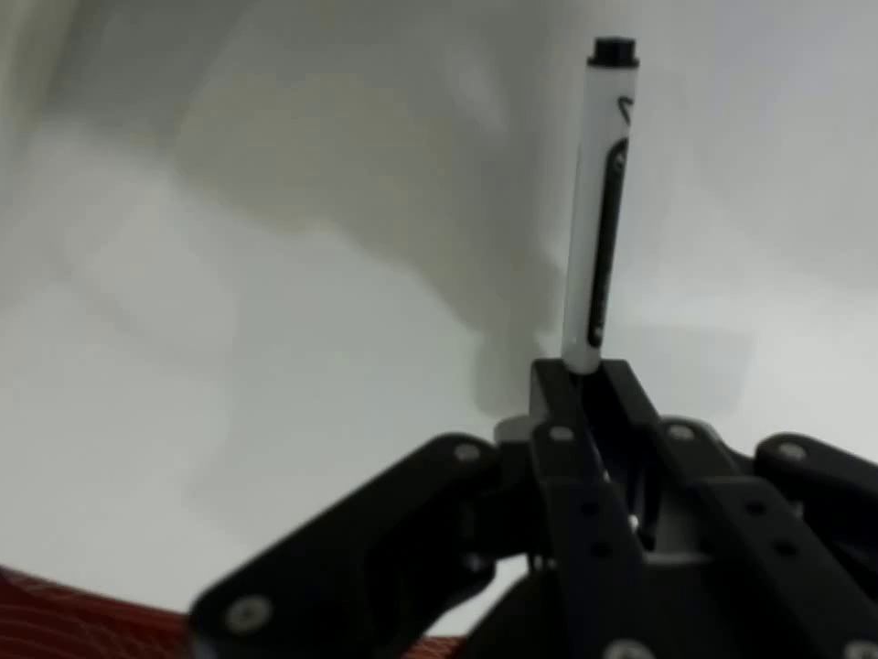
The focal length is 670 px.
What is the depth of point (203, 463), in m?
0.216
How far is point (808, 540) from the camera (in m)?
0.091
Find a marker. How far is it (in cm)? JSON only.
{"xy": [612, 67], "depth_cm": 12.3}
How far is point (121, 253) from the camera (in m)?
0.177
